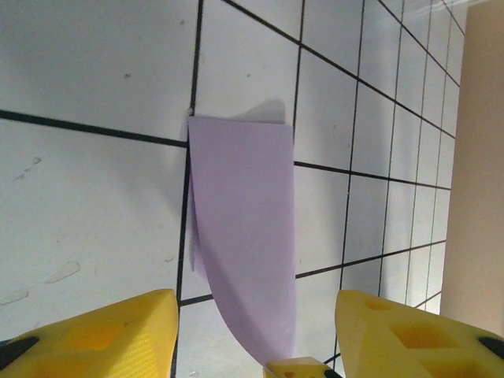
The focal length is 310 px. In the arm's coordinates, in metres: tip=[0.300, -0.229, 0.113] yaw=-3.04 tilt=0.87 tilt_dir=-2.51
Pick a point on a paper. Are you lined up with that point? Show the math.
Paper: pixel (242, 164)
Where the gripper would land if lowered straight down: (116, 245)
Gap right in the image: about 0.090 m
Gap up in the image: about 0.044 m
Image right, in the arm's axes = (cos(yaw), sin(yaw)) = (cos(-3.04), sin(-3.04)) = (-0.995, -0.101)
Image up, in the arm's axes = (-sin(yaw), cos(yaw)) = (0.101, -0.995)
Move = gap right * image right + gap up * image up = 0.090 * (-0.995, -0.101) + 0.044 * (0.101, -0.995) = (-0.085, -0.053) m
Target = tip + move = (0.300, -0.229) + (-0.085, -0.053) = (0.215, -0.282) m
Distance to move = sqrt((-0.085)^2 + (-0.053)^2) = 0.100 m
Lined up (within 0.02 m)? 0.100 >= 0.02, so no
